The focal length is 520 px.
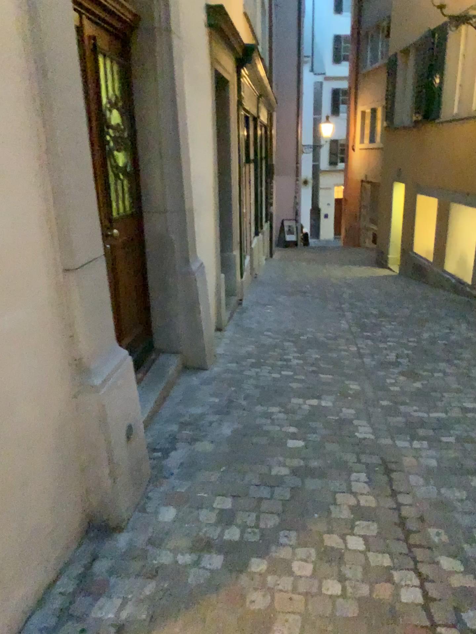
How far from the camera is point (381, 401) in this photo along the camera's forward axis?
3.63 metres

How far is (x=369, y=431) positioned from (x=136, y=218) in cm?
215

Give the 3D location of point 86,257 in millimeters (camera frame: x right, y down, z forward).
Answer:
(-595, -208, 2066)

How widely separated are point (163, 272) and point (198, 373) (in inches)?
32.7

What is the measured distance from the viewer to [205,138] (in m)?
4.56

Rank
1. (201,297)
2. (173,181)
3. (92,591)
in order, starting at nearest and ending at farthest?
1. (92,591)
2. (173,181)
3. (201,297)

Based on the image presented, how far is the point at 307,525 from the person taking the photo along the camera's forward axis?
221 centimetres

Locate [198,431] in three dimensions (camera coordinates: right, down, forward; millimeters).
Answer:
(-228, 714, 3076)

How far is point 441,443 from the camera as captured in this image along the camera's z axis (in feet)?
9.78

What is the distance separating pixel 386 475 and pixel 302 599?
100cm

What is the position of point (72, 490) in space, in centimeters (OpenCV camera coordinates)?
(-64, 69, 201)

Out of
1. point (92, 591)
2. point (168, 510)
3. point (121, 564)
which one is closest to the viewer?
point (92, 591)

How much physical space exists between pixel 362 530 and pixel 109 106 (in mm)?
2901

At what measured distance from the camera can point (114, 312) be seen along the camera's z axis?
362cm

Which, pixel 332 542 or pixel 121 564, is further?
pixel 332 542

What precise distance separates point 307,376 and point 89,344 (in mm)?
2336

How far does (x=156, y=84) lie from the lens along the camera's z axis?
139 inches

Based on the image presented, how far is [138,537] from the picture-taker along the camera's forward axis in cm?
211

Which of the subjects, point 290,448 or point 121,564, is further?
point 290,448

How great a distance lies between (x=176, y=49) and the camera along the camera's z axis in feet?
11.8

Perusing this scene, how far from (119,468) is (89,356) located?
1.69ft

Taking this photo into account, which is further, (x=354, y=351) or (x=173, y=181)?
(x=354, y=351)

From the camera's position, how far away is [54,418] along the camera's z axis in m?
1.87
